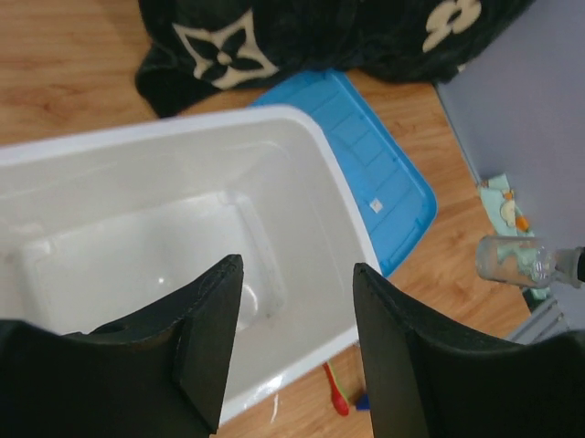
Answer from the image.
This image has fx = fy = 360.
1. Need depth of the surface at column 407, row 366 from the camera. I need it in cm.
Around 7.2 centimetres
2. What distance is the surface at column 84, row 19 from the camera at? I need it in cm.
Around 46.1 centimetres
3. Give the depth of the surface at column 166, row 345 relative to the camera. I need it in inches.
Around 2.7 inches
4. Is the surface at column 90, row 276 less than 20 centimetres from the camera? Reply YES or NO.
NO
